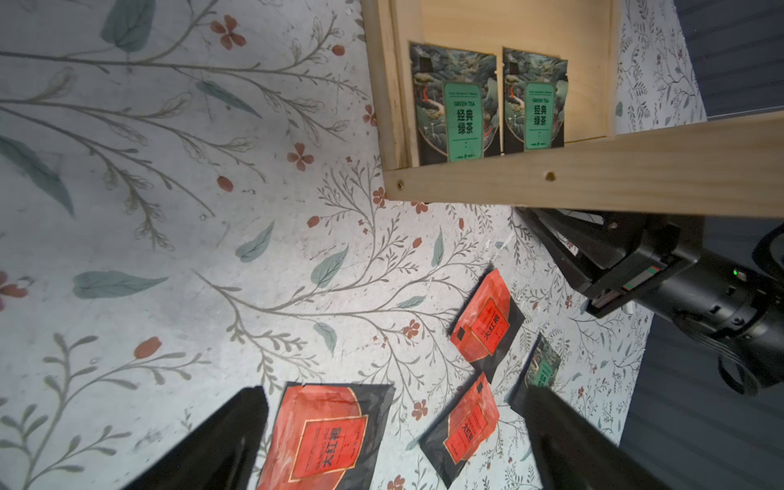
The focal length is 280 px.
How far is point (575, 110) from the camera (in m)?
0.267
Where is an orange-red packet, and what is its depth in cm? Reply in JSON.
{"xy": [330, 422], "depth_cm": 19.1}
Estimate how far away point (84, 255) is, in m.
0.119
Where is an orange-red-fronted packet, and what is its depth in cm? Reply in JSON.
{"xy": [491, 319], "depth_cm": 26.7}
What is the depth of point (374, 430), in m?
0.213
